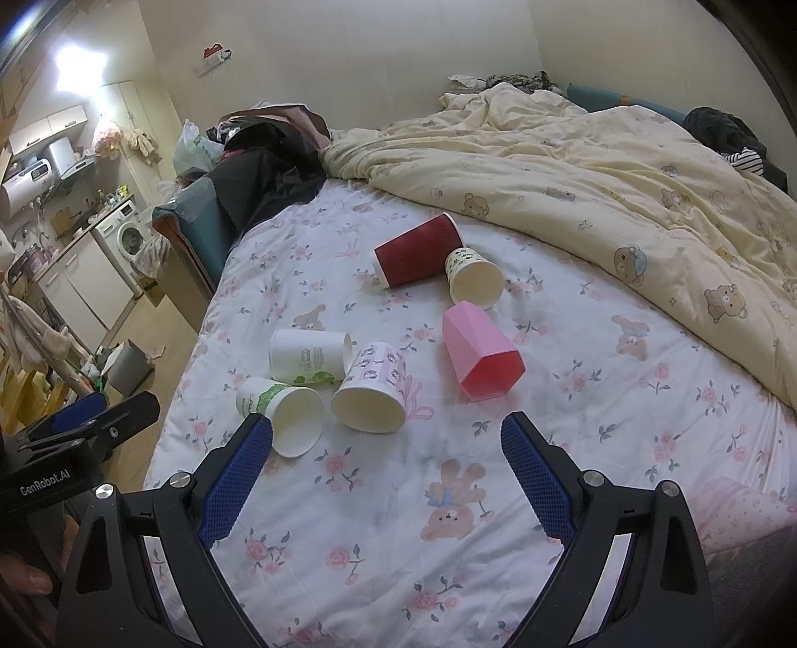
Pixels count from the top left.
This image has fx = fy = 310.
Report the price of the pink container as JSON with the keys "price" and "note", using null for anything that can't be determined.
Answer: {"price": null, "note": "The price can't be told from the photo."}
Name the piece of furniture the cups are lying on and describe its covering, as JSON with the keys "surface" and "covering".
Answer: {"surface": "bed", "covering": "white sheet printed with pink flowers and bears"}
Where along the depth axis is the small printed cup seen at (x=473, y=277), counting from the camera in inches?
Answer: 13.9 inches
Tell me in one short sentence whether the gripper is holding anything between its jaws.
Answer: No, the gripper's jaws are empty.
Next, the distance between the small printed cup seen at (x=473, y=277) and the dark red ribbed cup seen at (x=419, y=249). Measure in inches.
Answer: 3.8 inches
